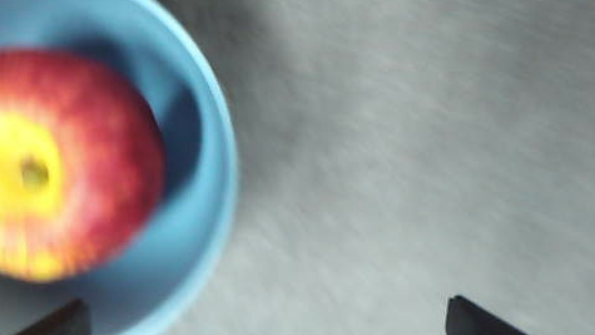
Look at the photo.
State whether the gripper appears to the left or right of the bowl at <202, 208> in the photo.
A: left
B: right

B

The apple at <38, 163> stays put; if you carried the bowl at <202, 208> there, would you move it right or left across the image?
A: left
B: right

A

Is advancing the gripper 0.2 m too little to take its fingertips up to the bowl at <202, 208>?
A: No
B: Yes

A

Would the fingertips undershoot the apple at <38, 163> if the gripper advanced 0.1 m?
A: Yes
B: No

B

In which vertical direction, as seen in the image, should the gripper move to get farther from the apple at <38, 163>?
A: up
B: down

B

